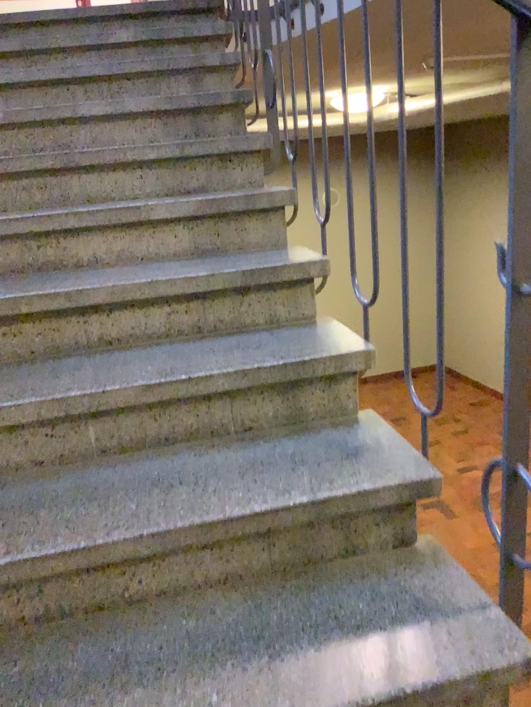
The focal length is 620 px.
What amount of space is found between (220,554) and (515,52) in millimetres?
944

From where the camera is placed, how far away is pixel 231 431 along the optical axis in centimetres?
141

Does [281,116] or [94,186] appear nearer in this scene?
[281,116]

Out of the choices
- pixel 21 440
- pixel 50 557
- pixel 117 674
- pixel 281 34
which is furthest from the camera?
pixel 281 34

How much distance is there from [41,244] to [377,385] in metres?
1.05

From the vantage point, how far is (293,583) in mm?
1163

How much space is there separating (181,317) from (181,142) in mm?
829

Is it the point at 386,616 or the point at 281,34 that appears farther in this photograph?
the point at 281,34

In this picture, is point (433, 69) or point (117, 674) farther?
point (433, 69)

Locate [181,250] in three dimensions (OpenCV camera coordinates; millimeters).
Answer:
(-250, -308, 1866)

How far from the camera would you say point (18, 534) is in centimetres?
110

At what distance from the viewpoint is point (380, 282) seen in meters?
1.39

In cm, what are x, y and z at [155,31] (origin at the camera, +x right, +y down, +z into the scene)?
(-48, -140, 269)

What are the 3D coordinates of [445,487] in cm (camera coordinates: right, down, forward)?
(35, 26, 124)

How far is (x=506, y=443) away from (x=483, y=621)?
12.0 inches

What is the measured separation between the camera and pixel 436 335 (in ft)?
4.06

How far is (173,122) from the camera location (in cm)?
229

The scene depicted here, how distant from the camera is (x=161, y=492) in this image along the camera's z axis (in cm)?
119

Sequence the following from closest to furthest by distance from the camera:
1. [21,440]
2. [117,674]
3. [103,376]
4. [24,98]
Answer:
[117,674], [21,440], [103,376], [24,98]

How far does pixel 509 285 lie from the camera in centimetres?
92

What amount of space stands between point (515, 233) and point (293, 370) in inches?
23.5

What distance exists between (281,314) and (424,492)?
2.17 ft

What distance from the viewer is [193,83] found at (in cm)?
237
